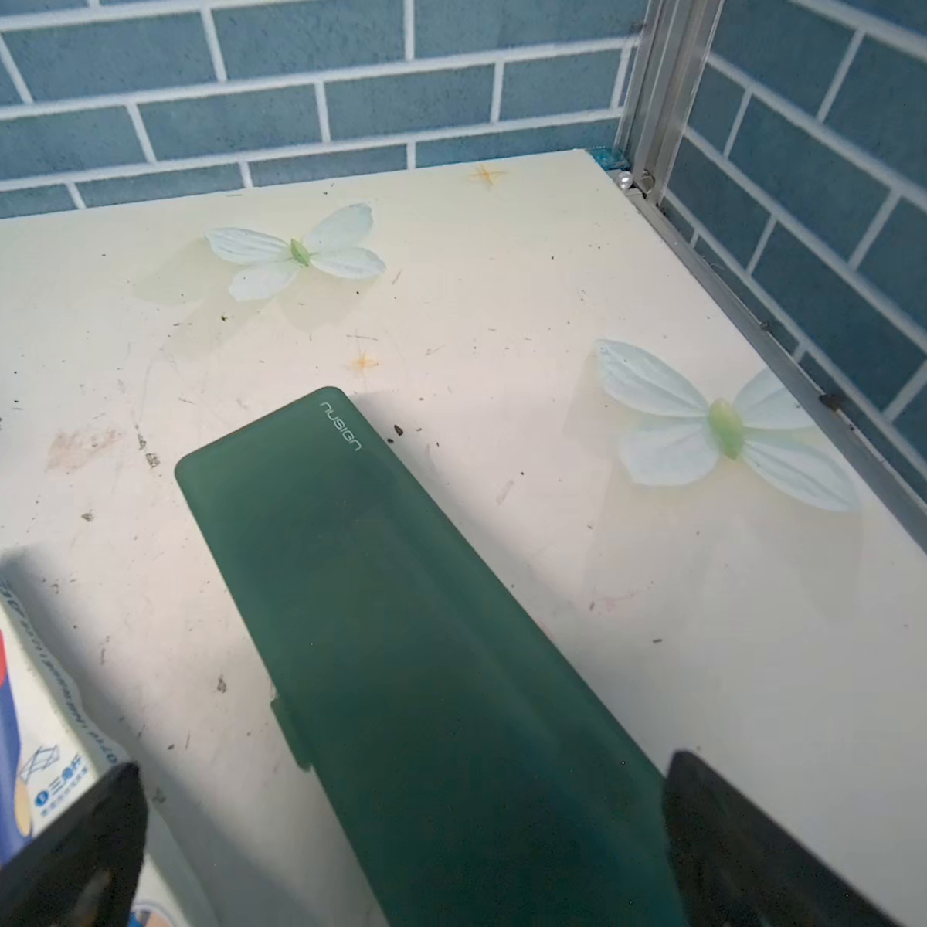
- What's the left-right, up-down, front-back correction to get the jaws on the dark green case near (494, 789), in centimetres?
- 2.6 cm right, 3.5 cm down, 2.2 cm forward.
